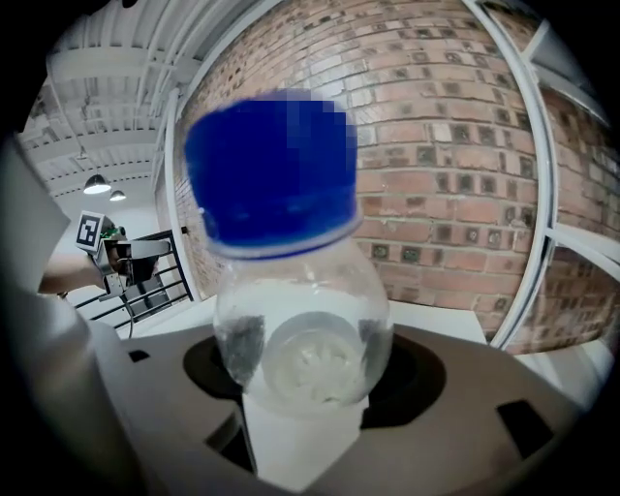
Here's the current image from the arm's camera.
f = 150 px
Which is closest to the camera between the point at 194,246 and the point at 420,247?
The point at 420,247, by the look of it.

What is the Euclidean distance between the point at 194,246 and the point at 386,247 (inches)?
Around 69.4 in.

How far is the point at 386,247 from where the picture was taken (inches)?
14.5 in, roughly.

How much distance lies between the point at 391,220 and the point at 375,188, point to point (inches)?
About 3.6 in, straight-line.

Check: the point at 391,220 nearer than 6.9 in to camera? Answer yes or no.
no

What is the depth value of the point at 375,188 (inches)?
It's 13.5 in away.

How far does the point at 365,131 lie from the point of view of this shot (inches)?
That's 12.3 in.

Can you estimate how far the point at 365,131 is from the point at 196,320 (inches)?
It's about 28.9 in.

